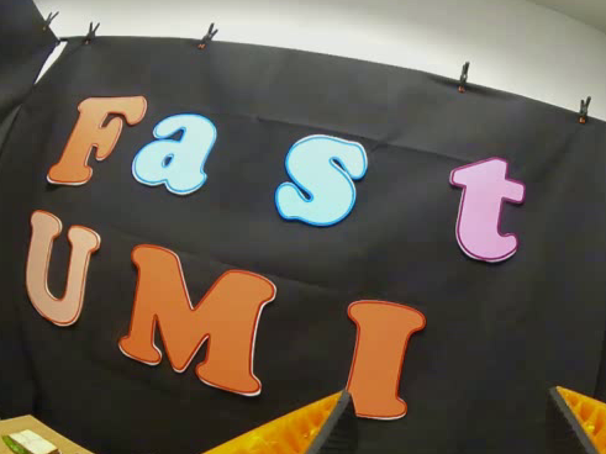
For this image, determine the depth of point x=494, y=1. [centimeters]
168.5 cm
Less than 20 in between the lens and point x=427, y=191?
no
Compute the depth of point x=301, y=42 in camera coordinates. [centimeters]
171.3 cm
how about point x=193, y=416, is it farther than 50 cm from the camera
yes
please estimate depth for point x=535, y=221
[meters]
0.745 m
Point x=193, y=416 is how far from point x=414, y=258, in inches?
24.8 in
